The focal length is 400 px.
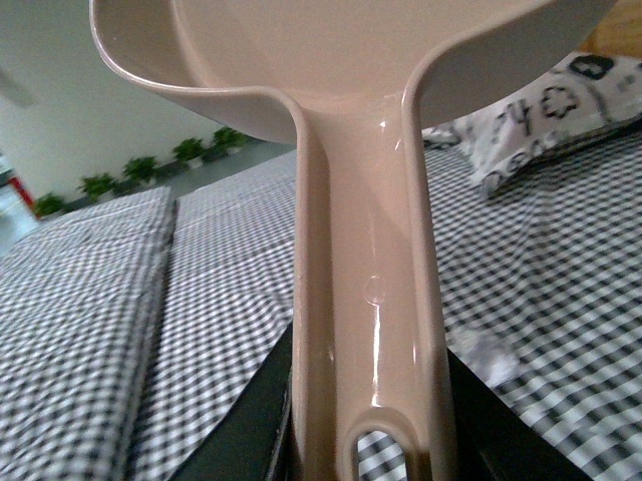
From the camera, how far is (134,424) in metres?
0.547

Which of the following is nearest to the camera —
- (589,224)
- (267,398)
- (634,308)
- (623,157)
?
(267,398)

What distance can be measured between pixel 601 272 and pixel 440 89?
0.528m

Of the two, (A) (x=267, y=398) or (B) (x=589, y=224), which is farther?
(B) (x=589, y=224)

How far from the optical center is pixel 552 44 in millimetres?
108

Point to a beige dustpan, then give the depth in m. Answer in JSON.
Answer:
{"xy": [365, 252], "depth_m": 0.094}

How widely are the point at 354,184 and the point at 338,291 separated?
0.095ft

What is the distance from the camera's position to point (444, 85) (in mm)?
110

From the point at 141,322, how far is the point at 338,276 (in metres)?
0.720

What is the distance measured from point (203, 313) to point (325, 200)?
69.8 centimetres

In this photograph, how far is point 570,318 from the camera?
0.461m

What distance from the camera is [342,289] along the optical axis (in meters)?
0.091

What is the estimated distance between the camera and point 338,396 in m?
0.079

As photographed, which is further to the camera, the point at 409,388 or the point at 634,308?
the point at 634,308

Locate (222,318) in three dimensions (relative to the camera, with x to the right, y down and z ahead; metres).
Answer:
(-0.176, 0.129, 0.716)

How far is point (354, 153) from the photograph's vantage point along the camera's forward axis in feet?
0.353

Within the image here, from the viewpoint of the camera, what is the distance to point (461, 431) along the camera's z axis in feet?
0.233

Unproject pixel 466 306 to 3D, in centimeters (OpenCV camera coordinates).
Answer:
(19.7, 8.1, 53.7)
